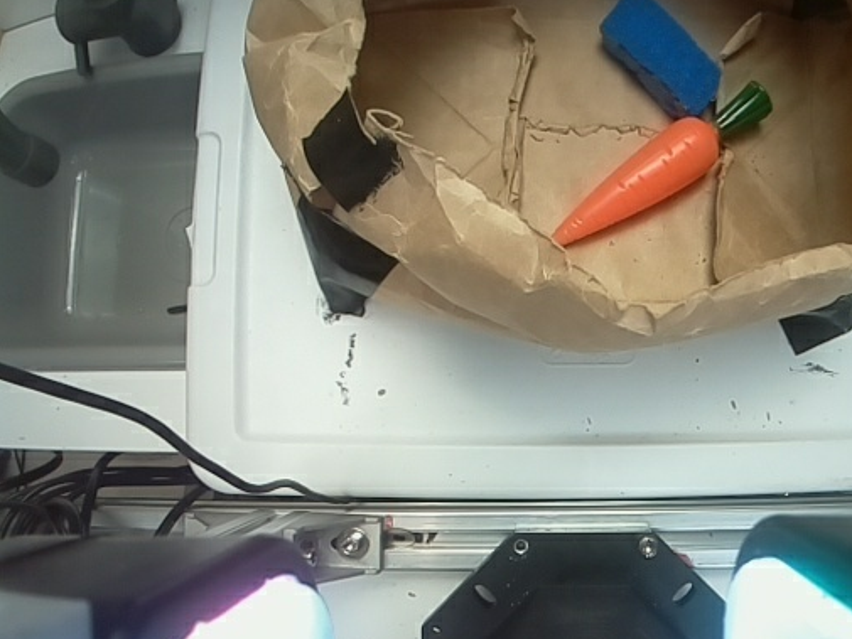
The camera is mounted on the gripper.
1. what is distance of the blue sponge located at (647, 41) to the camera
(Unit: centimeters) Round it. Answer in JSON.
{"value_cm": 27}
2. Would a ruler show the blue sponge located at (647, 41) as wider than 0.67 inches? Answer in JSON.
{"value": true}
